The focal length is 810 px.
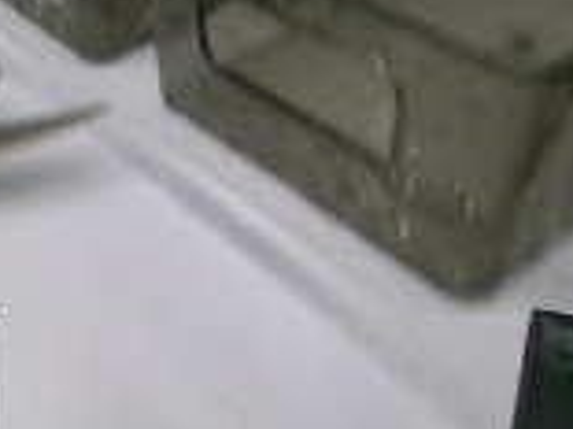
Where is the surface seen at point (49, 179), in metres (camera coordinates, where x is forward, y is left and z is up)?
(0.281, 0.084, 0.013)

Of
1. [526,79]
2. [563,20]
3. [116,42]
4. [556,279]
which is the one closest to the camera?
[526,79]

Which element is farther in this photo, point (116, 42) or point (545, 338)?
point (116, 42)

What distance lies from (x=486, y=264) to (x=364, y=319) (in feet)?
0.119

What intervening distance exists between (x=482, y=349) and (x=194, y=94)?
5.32 inches

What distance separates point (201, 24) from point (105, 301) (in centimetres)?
9.7

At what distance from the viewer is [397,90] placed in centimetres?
21.8

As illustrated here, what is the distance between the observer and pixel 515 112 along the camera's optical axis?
7.72 inches

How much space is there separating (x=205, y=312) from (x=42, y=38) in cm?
17.7

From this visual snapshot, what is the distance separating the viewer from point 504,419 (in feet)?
0.692

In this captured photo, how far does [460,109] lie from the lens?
0.674 ft

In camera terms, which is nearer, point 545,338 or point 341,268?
point 545,338

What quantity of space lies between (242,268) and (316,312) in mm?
28

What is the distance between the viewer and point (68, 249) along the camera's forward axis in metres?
0.254

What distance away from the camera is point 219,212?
0.880 feet

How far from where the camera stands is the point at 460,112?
0.206 meters

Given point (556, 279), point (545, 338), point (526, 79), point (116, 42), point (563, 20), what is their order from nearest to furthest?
point (545, 338) → point (526, 79) → point (556, 279) → point (116, 42) → point (563, 20)

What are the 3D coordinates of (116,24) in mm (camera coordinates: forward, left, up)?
(330, 70, 77)

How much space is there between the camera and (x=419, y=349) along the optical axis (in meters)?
0.227

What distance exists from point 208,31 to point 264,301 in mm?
92

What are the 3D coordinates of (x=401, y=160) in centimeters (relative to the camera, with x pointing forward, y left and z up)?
(22.9, -3.0, 1.4)

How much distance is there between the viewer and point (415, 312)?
9.36 inches

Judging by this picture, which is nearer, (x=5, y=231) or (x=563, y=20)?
(x=5, y=231)
